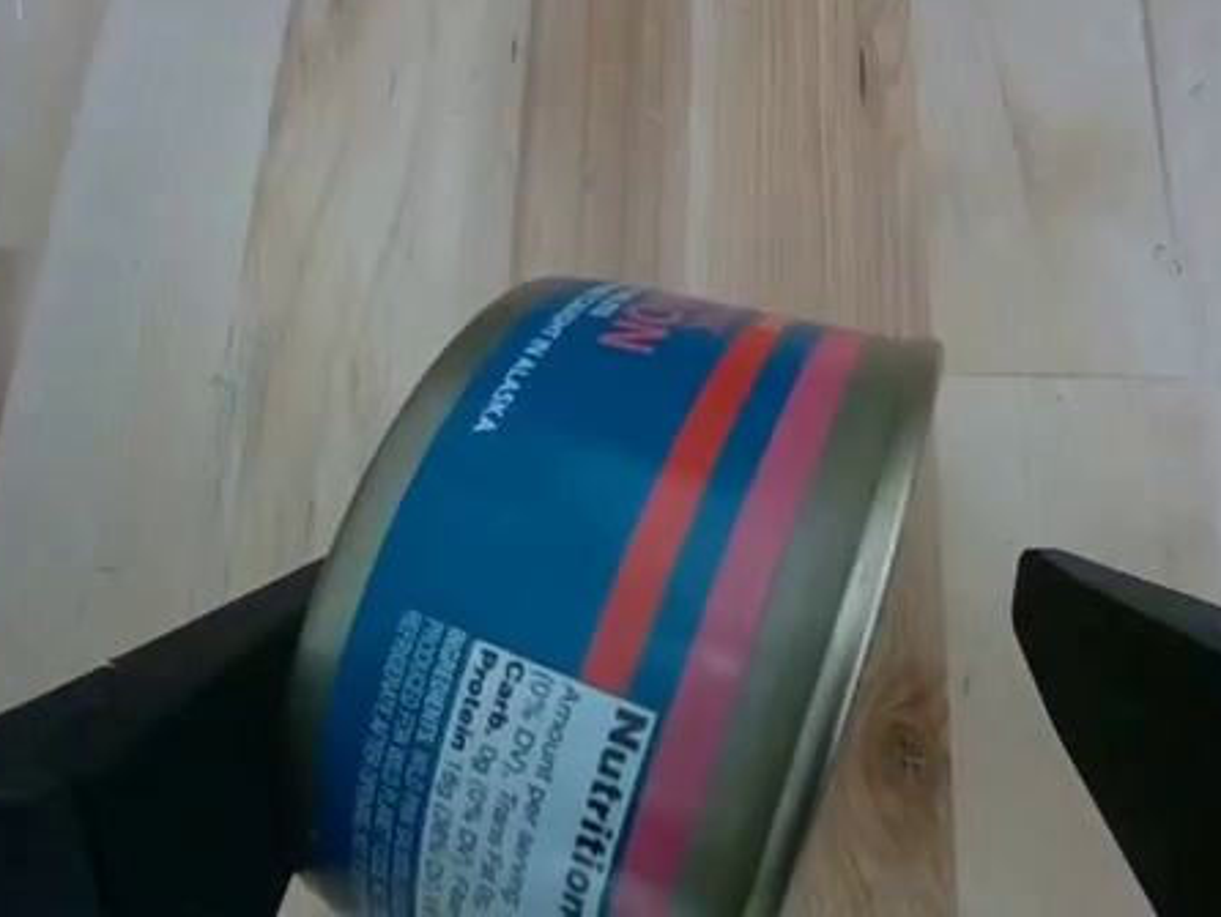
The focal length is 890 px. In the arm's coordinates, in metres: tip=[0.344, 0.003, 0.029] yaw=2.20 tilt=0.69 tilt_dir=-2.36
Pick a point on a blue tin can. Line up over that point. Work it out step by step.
Blue tin can: pixel (620, 614)
Spot straight below the gripper: (706, 587)
Offset right in the picture: about -0.005 m
Offset up in the picture: about -0.009 m
Picture right, in the arm's axes = (cos(yaw), sin(yaw)) = (cos(2.20), sin(2.20)) = (-0.589, 0.808)
Picture up, in the arm's axes = (-sin(yaw), cos(yaw)) = (-0.808, -0.589)
Move = offset right * picture right + offset up * picture up = -0.005 * (-0.589, 0.808) + (-0.009) * (-0.808, -0.589) = (0.010, 0.001) m
Goal = tip + move = (0.344, 0.003) + (0.010, 0.001) = (0.354, 0.004) m
Length of the move = sqrt(0.010^2 + 0.001^2) = 0.010 m
Lined up before the move (within 0.02 m)? 0.010 < 0.02, so yes
